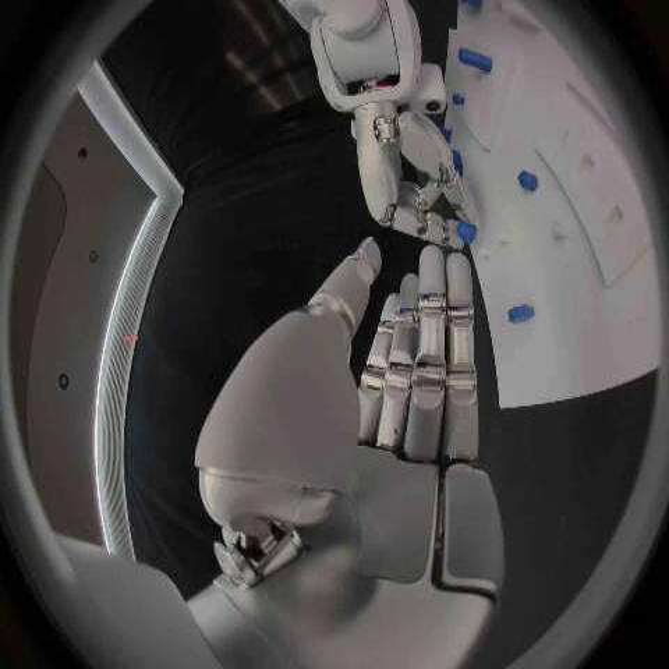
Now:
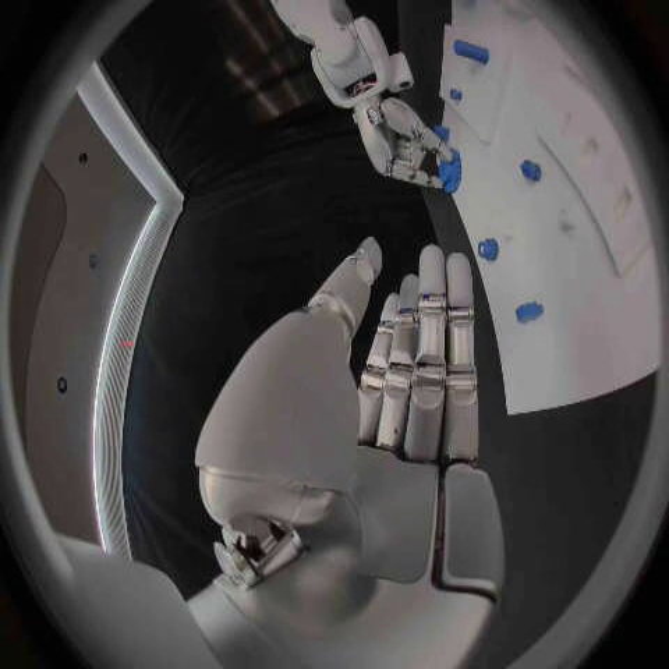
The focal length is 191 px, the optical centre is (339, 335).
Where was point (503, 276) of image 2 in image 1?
[499, 279]
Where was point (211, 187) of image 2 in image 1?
[210, 181]
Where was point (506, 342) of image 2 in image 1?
[500, 342]
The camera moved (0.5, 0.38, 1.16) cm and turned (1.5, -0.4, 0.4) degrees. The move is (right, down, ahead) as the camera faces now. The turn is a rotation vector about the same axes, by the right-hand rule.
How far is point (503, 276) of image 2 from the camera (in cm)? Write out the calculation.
In image 1: (499, 279)
Lens distortion: too large to triangulate
Depth by eye ≈ 17.9 cm
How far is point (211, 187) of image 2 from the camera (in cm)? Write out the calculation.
In image 1: (210, 181)
Lens distortion: too large to triangulate
Depth by eye ≈ 111.1 cm
